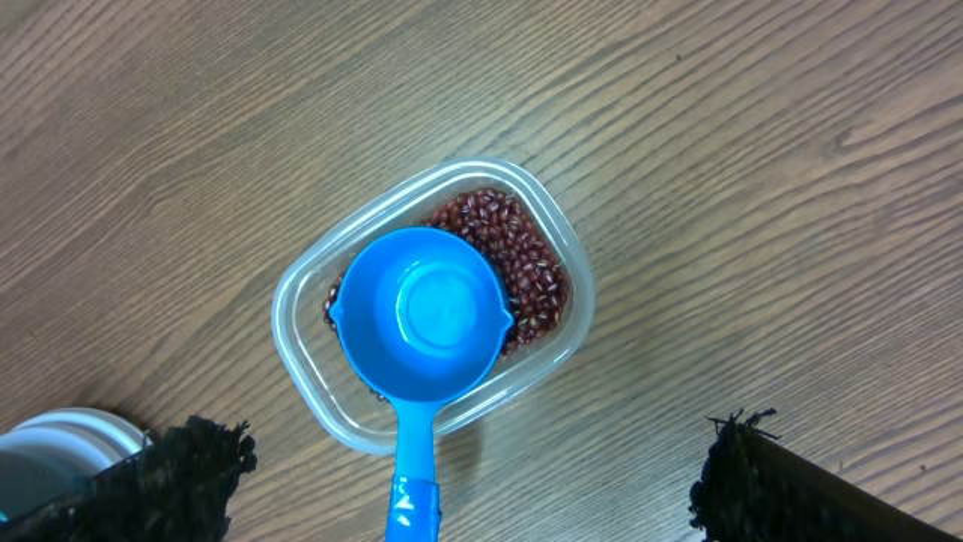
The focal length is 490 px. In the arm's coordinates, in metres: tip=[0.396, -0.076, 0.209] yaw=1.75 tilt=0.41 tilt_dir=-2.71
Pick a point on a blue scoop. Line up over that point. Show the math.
Blue scoop: pixel (419, 315)
Going straight down, the gripper lands at: (510, 333)
Offset right in the picture ≈ -0.052 m
Offset up in the picture ≈ 0.004 m
Picture right, in the arm's axes = (cos(yaw), sin(yaw)) = (cos(1.75), sin(1.75)) = (-0.178, 0.984)
Picture up, in the arm's axes = (-sin(yaw), cos(yaw)) = (-0.984, -0.178)
Move = offset right * picture right + offset up * picture up = -0.052 * (-0.178, 0.984) + 0.004 * (-0.984, -0.178) = (0.005, -0.052) m
New position = tip + move = (0.396, -0.076) + (0.005, -0.052) = (0.401, -0.128) m
Length of the move = sqrt(0.005^2 + (-0.052)^2) = 0.052 m
Lined up before moving (within 0.02 m)? 0.052 >= 0.02, so no
